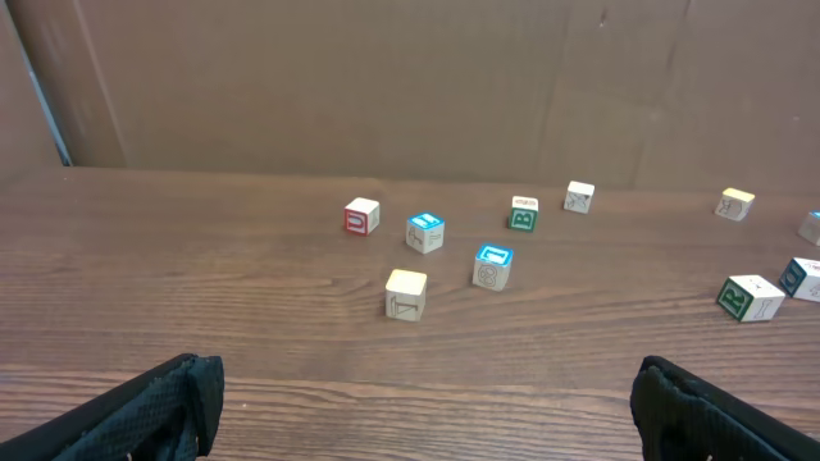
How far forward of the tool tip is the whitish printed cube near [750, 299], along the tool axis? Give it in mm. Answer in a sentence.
The axial distance from the jaws to the whitish printed cube near [750, 299] is 225 millimeters.
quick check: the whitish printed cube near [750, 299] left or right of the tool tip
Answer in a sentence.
The side of the gripper that the whitish printed cube near [750, 299] is on is the right.
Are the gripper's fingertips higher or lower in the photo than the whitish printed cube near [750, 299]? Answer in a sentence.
The gripper's fingertips are lower in the photo.
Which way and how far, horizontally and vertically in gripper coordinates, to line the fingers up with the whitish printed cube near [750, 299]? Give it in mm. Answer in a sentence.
The alignment correction needed for the whitish printed cube near [750, 299] in the gripper's own frame is 295 millimeters to the right and 138 millimeters down.
